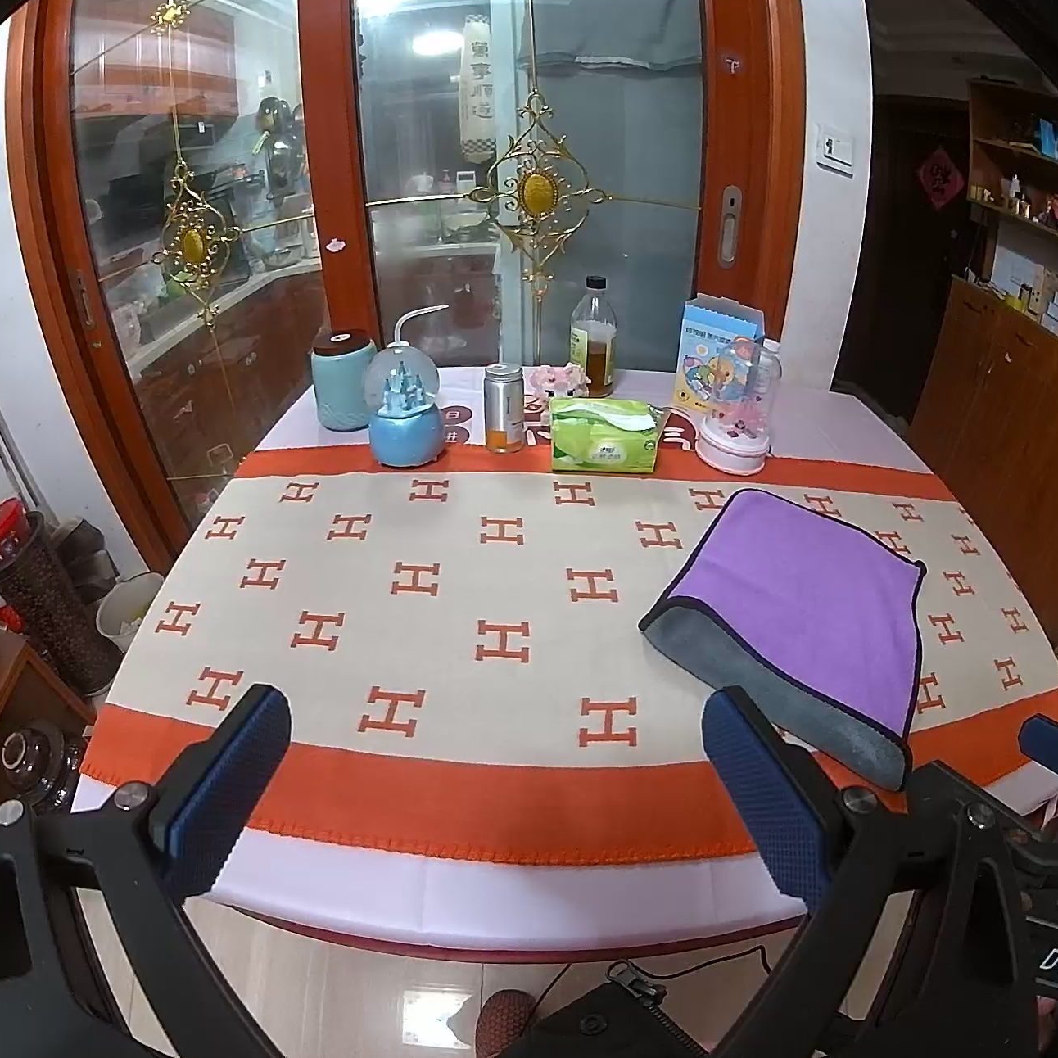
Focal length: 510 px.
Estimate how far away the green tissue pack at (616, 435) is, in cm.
64.6
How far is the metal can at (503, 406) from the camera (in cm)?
68.8
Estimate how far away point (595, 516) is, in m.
0.57
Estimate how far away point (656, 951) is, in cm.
27.9
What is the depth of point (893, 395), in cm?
231.0
